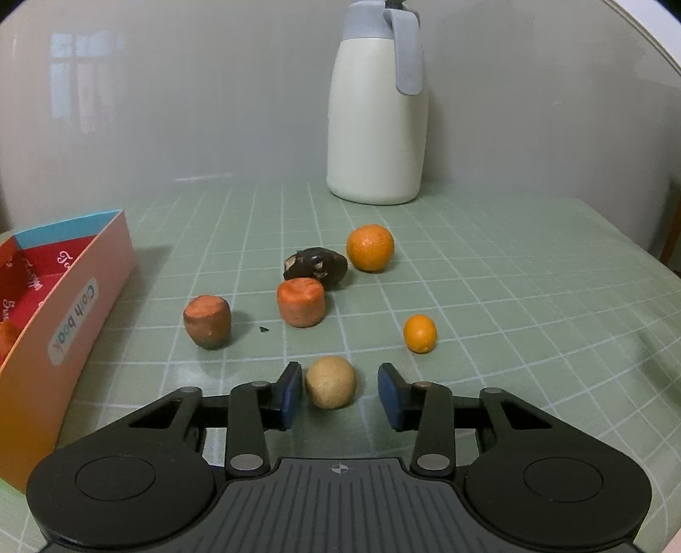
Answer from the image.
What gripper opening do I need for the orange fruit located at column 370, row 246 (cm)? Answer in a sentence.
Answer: From the image, the width of the orange fruit located at column 370, row 246 is estimated at 3.7 cm.
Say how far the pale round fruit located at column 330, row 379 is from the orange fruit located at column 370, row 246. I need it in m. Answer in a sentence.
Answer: The pale round fruit located at column 330, row 379 and the orange fruit located at column 370, row 246 sit about 0.122 m from each other.
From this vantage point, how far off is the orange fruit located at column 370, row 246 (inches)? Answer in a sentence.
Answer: The estimated depth of the orange fruit located at column 370, row 246 from the camera is 9.3 in.
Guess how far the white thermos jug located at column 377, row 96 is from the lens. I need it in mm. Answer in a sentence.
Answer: The white thermos jug located at column 377, row 96 has a depth from the camera of 296 mm.
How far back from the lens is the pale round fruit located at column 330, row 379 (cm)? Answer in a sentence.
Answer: The pale round fruit located at column 330, row 379 lies at roughly 14.2 cm from the camera.
